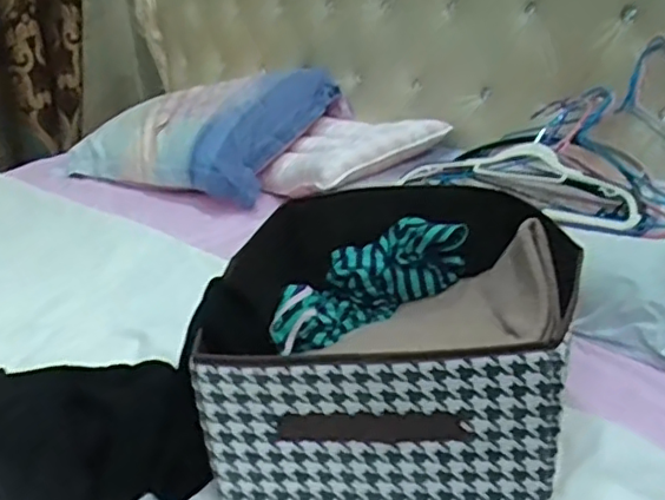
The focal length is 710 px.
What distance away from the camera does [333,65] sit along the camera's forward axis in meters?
1.385

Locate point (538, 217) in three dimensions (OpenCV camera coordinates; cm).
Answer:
(21.3, -3.4, 73.2)

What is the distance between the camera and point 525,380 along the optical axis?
1.729 feet

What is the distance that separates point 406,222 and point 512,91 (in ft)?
1.193

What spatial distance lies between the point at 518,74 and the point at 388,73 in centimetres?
28.0

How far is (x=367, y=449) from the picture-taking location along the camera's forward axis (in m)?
0.574

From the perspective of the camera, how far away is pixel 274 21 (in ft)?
4.765

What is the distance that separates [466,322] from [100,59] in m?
1.612

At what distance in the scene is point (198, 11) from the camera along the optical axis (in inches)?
64.08

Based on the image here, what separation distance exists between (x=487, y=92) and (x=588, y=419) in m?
0.594

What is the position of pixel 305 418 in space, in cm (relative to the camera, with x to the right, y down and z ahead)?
(-2.1, 13.5, 56.8)

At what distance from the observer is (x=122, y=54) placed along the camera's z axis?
2.048m

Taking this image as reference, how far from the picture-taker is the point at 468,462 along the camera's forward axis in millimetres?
565

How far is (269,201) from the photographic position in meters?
1.325

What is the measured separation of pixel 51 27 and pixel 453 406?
1.642m

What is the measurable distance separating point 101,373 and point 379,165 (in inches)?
21.46

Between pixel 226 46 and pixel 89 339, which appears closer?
pixel 89 339

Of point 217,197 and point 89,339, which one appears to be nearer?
point 89,339

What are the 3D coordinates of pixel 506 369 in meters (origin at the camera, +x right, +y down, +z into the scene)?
(0.129, 0.089, 0.524)

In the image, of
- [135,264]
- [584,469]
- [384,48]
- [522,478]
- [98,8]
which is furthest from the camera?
[98,8]

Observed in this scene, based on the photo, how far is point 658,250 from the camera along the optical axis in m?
0.793

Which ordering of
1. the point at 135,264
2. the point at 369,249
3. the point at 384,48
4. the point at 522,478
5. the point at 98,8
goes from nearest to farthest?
the point at 522,478 < the point at 369,249 < the point at 135,264 < the point at 384,48 < the point at 98,8

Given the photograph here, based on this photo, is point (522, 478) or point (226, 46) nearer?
point (522, 478)
